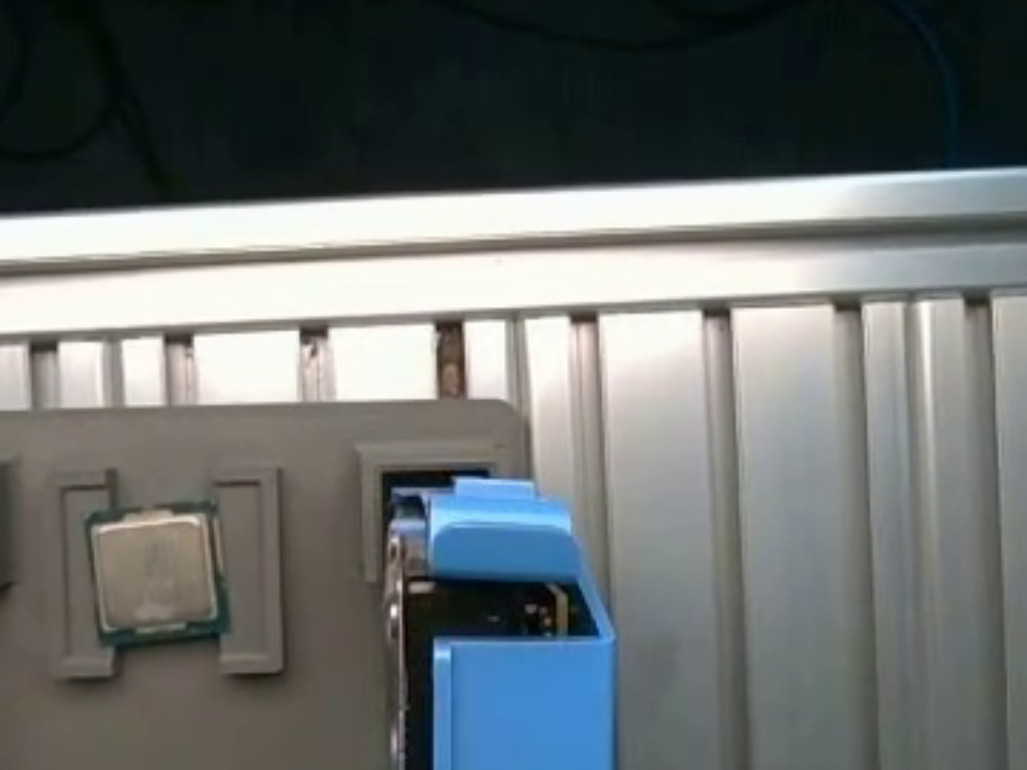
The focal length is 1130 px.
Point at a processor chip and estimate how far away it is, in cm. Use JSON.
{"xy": [158, 566], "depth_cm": 31.3}
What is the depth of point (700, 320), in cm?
33.7
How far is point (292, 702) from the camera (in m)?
0.33
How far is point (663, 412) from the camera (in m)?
0.34
